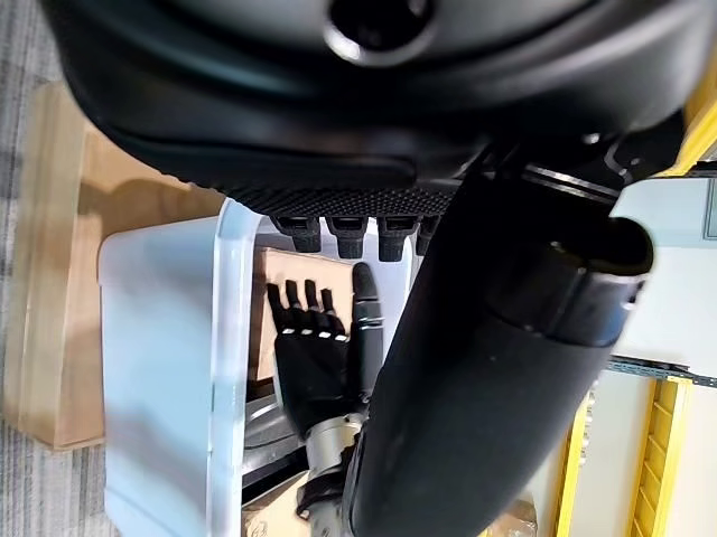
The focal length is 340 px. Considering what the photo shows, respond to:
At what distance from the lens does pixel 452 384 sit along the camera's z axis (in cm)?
6.2

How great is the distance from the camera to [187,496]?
1.121 feet

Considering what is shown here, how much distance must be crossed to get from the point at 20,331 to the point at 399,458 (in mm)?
648

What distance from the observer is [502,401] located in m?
0.061

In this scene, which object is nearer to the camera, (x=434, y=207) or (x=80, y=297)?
(x=434, y=207)

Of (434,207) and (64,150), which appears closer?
(434,207)

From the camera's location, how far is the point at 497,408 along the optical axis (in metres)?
0.062

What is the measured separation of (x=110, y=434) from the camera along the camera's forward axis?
42.8 cm

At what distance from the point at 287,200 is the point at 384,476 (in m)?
0.071

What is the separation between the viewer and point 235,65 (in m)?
0.040

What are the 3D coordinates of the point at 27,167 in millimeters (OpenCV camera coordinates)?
(-497, -172, 474)

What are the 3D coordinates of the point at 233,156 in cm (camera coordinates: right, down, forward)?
(-2.2, -2.1, 5.3)

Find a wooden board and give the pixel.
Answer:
(55, 281)

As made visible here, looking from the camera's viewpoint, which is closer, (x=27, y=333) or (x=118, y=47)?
(x=118, y=47)

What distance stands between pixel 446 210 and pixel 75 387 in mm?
564

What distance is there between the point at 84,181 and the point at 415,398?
0.566 m

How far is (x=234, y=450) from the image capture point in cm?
30.7

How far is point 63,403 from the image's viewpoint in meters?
0.431
